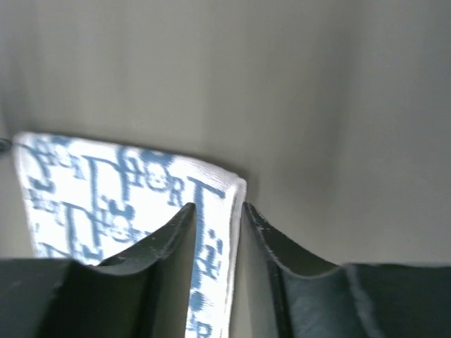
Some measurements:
State the lateral offset of the towel located at (96,196) with respect to the gripper tips. A rough figure will do. I'd say 11 centimeters left.
What is the forward (approach-axis) distance from the jaw tips to the towel located at (96,196)? A rough figure will do. 6 centimeters from the fingertips.
